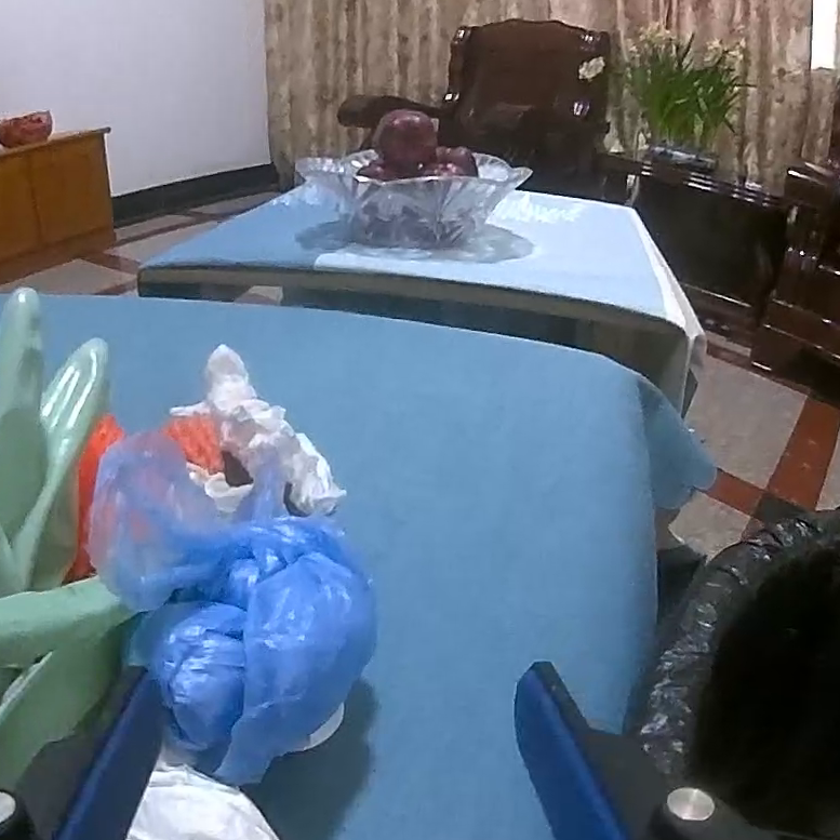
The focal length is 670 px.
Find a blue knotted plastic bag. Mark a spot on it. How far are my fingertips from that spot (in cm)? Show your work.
Where the fingertips would meet: pixel (344, 684), depth ~ 12.9 cm
Blue knotted plastic bag: pixel (257, 636), depth ~ 16.1 cm
Forward = object depth - fingertip depth = 16.1 - 12.9 = 3.2 cm
Right of the fingertips ~ -2.1 cm
Down from the fingertips ~ -0.3 cm
Total distance = sqrt(forward**2 + right**2 + down**2) = sqrt(3.2**2 + (-2.1)**2 + (-0.3)**2) = 3.8 cm
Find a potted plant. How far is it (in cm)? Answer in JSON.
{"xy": [677, 90], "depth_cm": 157.5}
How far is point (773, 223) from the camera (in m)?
1.558
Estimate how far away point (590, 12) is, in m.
2.037
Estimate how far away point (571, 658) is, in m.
0.236
